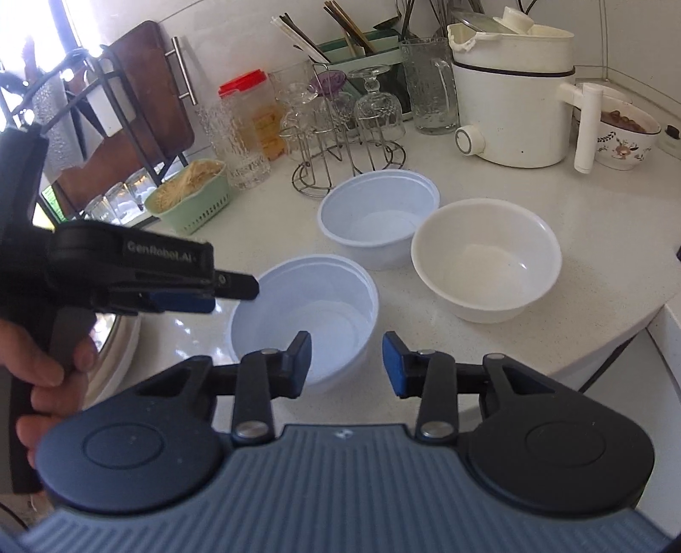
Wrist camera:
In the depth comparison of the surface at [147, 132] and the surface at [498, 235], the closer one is the surface at [498, 235].
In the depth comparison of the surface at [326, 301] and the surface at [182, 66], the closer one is the surface at [326, 301].
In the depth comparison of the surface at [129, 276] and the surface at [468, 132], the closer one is the surface at [129, 276].
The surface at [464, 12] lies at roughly 10.9 inches from the camera.
